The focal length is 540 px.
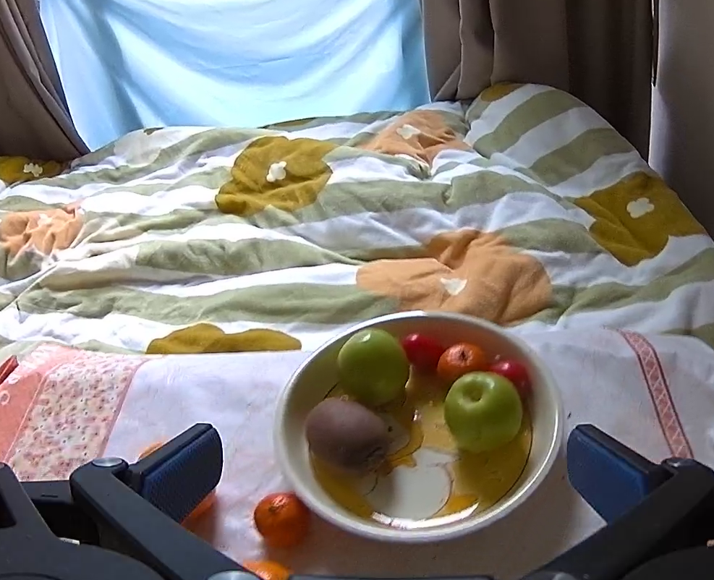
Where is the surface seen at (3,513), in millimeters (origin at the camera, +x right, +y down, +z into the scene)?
(-59, 36, 70)

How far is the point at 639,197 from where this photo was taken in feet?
2.80

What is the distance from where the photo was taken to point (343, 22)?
1415 millimetres

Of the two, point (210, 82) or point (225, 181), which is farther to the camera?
point (210, 82)

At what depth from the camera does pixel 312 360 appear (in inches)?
16.40

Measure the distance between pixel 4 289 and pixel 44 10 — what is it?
38.99 inches

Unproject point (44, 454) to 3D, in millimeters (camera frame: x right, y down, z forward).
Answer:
(-285, 146, 413)

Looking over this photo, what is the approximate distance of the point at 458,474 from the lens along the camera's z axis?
34.9 centimetres

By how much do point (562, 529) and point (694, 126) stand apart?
113.3cm

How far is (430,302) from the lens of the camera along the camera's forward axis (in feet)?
2.48

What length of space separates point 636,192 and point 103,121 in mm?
1579

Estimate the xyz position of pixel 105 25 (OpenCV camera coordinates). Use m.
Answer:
(-0.790, -0.822, 1.404)

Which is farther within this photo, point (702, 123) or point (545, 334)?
point (702, 123)

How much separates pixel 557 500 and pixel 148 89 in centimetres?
164.3

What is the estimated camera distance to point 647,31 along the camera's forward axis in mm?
1115

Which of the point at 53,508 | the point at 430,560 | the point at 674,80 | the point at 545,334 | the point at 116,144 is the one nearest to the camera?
the point at 53,508

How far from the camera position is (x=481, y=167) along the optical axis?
0.97 meters

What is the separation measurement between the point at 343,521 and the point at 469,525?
0.245 feet

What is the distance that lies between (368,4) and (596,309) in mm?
1119

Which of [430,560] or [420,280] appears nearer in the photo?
[430,560]

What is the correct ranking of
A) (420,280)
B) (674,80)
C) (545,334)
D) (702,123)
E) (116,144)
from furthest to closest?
(116,144) → (674,80) → (702,123) → (420,280) → (545,334)

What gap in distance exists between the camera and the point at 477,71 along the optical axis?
1.20 meters

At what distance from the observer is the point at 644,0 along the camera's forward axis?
1.07 m
